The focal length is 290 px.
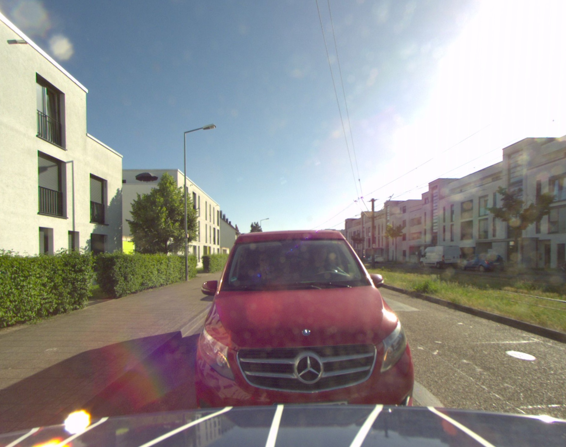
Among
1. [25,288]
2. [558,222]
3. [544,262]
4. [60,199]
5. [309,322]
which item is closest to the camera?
[309,322]

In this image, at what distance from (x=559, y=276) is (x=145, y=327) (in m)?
26.2

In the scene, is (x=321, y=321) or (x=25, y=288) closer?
(x=321, y=321)

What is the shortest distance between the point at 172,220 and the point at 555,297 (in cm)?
1758

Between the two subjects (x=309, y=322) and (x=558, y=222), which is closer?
(x=309, y=322)

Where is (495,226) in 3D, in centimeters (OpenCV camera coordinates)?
(2463, 57, 3450)

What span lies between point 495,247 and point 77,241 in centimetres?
3982

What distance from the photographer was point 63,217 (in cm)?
1222

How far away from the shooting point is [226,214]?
2829 inches

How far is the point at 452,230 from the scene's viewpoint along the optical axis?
1679 inches

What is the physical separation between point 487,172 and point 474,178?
99.9 inches

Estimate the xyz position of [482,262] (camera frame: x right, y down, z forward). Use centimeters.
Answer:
(1719, 350, 2523)

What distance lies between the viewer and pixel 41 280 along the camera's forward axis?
20.5 feet

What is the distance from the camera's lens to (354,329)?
7.64 feet

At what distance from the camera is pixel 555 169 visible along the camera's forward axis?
27715mm

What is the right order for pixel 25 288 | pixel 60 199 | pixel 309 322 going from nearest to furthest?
pixel 309 322
pixel 25 288
pixel 60 199

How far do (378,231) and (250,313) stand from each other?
72009 millimetres

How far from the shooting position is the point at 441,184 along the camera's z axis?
152ft

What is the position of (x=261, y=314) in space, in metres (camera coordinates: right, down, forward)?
(-0.20, 0.83, 2.58)

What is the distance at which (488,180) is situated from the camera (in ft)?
130

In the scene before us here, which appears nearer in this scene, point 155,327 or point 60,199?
point 155,327

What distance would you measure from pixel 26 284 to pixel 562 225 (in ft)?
120

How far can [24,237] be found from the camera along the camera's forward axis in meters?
10.2
